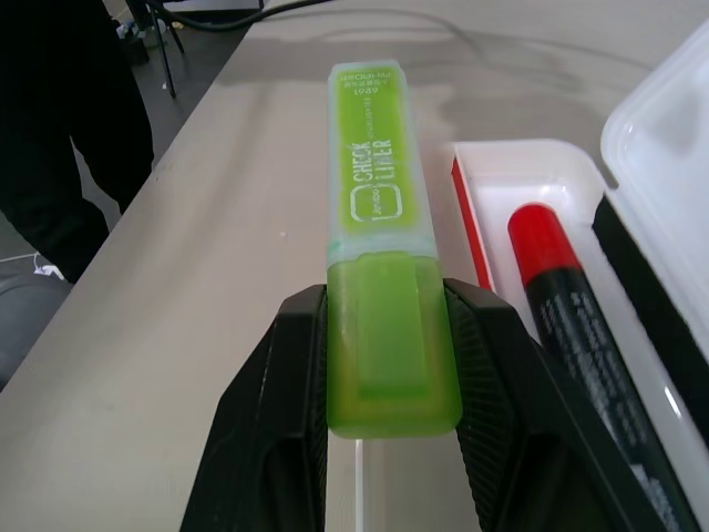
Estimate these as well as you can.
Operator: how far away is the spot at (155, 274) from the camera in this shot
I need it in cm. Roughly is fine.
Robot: Roughly 16 centimeters
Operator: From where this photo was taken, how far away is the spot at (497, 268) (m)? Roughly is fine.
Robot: Roughly 0.16 meters
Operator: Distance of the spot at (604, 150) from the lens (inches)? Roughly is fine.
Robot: Roughly 7 inches
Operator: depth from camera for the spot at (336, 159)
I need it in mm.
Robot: Roughly 119 millimeters
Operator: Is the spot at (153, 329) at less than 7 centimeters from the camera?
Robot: No
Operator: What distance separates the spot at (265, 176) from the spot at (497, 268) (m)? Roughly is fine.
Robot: Roughly 0.11 meters
